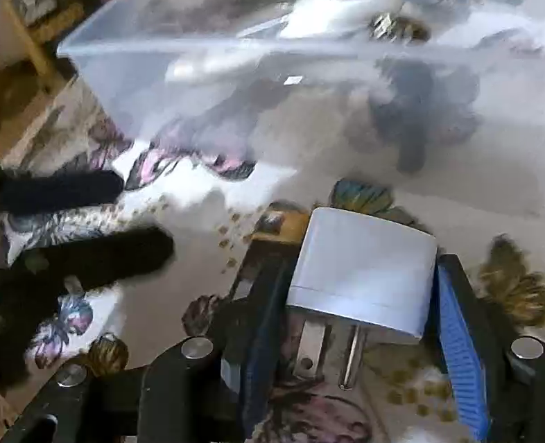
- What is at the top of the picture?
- A clear plastic container.
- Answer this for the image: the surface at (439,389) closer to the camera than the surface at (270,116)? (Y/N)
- Y
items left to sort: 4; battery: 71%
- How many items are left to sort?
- There are 4 items left to sort.
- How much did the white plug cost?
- I can't tell the white plug's price from a photo.
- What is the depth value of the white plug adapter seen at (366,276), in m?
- 0.104m
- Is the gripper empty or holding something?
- The gripper is holding a white object with metal prongs.
